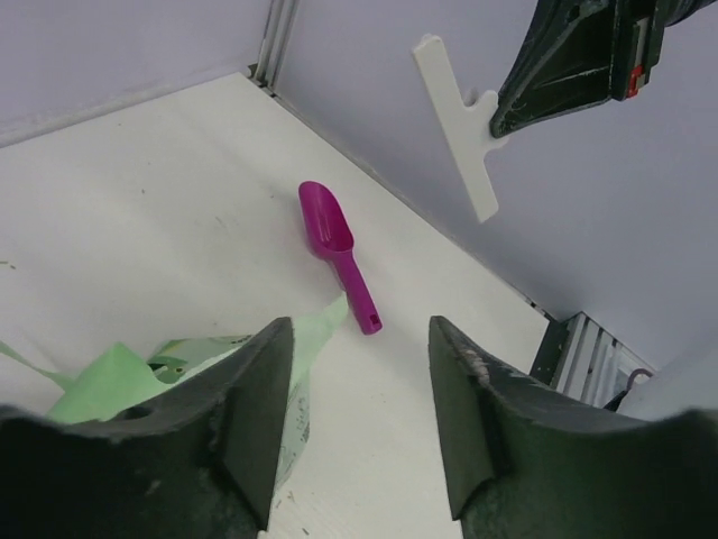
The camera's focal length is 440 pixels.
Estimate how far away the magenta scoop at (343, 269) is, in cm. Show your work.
Real size: about 22.4 cm
Endpoints: (306, 182), (371, 333)
Size in the image = sqrt((371 - 306)^2 + (333 - 182)^2) = 164 px
Distance from the camera = focal length * real size / size in the image = 440 * 22.4 / 164 = 60.1 cm
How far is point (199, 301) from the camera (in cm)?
50.6
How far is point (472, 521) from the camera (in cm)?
8.8
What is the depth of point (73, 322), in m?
0.439
